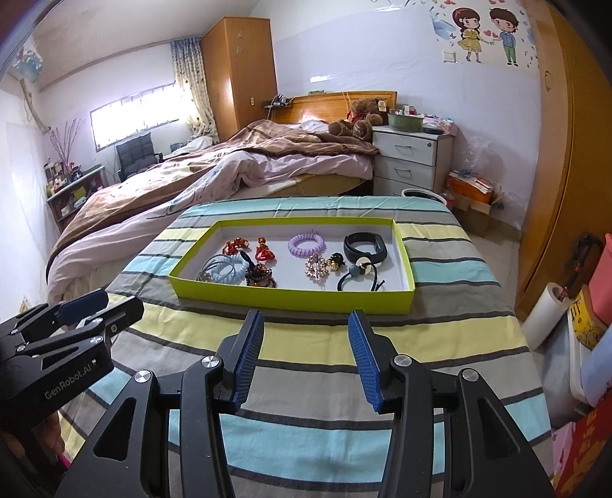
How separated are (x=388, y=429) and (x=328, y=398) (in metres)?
0.054

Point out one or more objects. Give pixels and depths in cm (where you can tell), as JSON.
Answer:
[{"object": "beaded clip", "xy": [260, 276], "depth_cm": 26.8}, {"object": "blue coil tie", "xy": [226, 270]}, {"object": "wooden wardrobe", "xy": [574, 172]}, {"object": "paper roll", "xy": [542, 318]}, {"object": "black band", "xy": [365, 245]}, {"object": "purple coil tie", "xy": [306, 245]}]

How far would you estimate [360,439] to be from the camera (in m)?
0.129

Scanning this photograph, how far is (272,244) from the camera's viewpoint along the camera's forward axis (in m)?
0.348

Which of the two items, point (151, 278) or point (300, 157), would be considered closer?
point (151, 278)

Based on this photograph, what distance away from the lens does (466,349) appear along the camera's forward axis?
17.2 centimetres

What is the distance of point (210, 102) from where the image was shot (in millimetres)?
2287

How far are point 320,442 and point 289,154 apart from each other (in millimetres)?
1142

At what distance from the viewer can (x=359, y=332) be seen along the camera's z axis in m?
0.098

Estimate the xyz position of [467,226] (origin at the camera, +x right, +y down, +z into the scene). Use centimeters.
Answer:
(103.1, -19.2, 121.3)

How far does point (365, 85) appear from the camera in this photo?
4.860 ft

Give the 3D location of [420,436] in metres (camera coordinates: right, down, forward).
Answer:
(0.031, 0.047, 0.043)

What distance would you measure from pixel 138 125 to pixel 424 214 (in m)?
3.106

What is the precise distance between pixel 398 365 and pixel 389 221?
27.9 cm

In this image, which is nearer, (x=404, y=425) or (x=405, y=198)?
(x=404, y=425)

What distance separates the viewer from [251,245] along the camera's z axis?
0.353 m

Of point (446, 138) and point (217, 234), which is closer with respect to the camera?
point (217, 234)

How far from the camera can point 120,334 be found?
0.716 ft
